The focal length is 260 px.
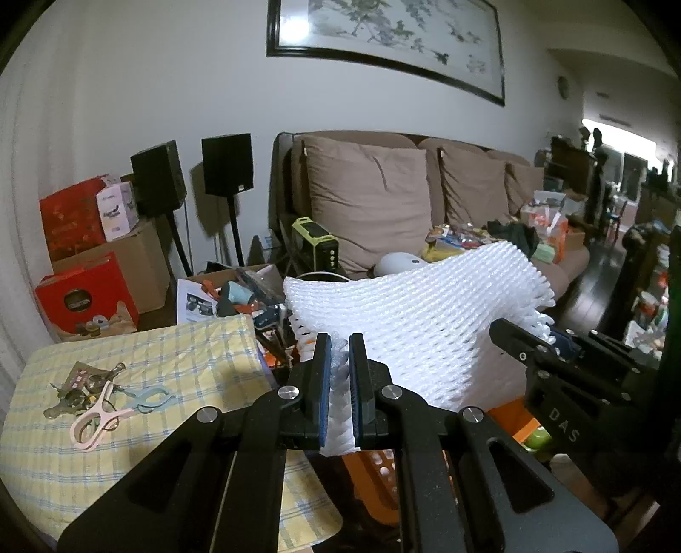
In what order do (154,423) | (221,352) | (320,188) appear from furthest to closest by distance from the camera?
(320,188), (221,352), (154,423)

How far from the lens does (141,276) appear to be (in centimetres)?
64.3

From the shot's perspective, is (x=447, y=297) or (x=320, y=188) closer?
(x=447, y=297)

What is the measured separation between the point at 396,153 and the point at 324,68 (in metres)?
0.537

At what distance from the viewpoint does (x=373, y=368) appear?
0.095m

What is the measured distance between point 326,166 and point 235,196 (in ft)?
1.455

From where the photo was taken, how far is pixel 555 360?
93 mm

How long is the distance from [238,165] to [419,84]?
1.076m

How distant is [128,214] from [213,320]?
21.91 inches

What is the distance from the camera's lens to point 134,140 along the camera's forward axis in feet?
2.405

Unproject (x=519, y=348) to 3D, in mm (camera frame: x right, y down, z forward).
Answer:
(108, 44, 125)

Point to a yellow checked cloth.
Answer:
(127, 429)

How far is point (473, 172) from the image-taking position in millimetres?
1158

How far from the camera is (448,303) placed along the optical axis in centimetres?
16.8

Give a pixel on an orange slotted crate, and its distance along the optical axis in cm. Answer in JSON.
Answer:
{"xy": [374, 468], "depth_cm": 25.4}

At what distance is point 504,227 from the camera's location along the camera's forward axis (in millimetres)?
1080

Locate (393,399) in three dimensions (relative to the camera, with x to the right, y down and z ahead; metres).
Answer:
(0.017, 0.039, 0.075)

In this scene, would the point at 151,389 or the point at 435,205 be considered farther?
the point at 435,205

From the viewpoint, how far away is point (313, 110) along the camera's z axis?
3.320 ft
